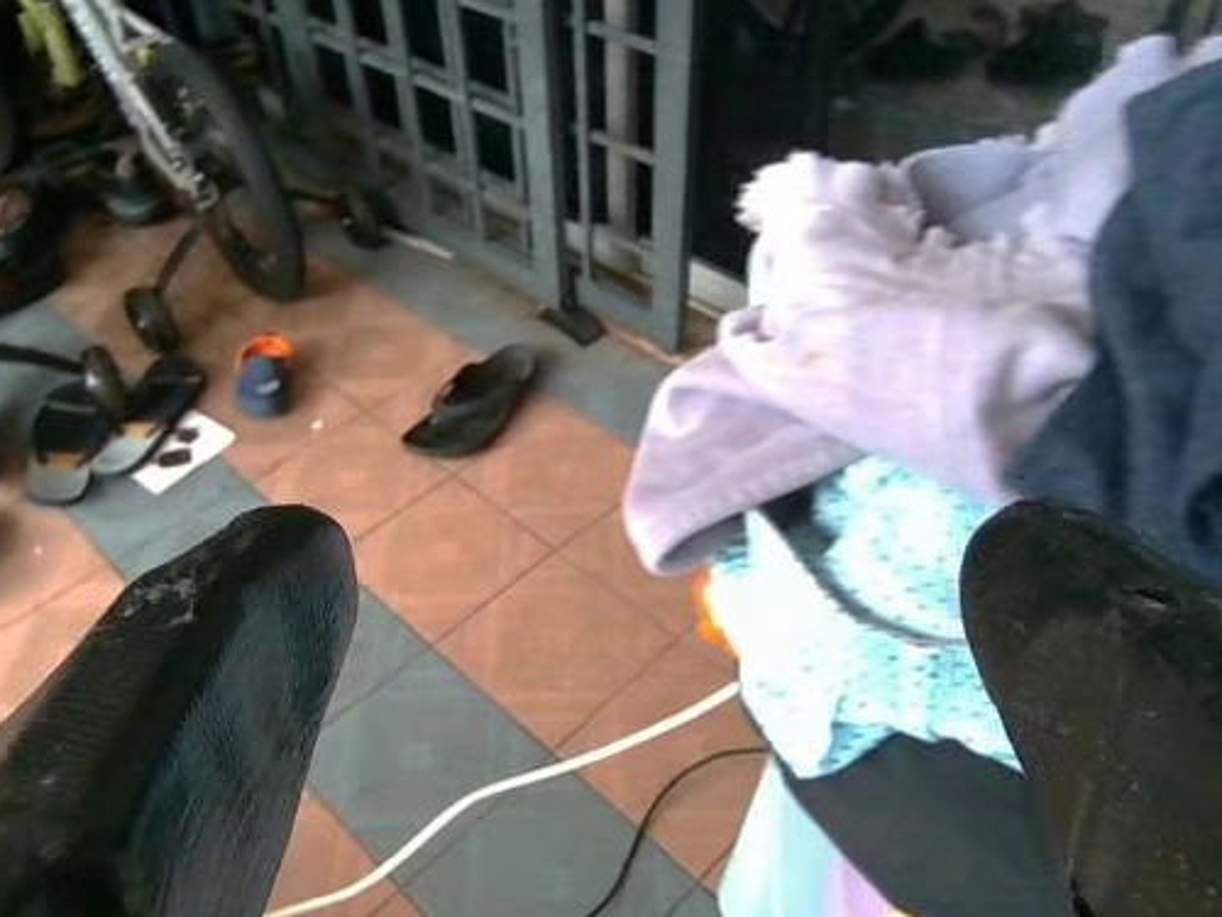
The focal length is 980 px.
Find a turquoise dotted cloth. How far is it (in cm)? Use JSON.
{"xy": [834, 602], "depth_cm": 27.9}
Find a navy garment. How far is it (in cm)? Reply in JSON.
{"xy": [1215, 431], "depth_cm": 20.7}
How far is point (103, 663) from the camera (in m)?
0.07
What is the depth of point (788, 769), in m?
0.32
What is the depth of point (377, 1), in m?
1.33
